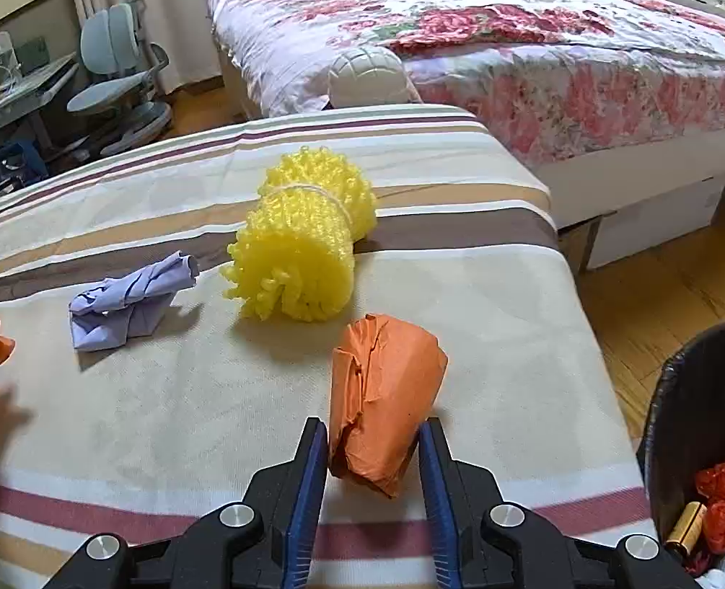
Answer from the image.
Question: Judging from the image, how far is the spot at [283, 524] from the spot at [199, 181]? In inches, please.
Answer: 10

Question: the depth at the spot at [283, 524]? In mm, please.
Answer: 74

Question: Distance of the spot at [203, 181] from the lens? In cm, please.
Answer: 28

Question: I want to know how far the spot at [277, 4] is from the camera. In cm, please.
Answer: 89

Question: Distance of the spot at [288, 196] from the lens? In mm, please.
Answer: 167

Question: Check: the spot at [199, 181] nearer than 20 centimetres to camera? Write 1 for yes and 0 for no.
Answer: 0

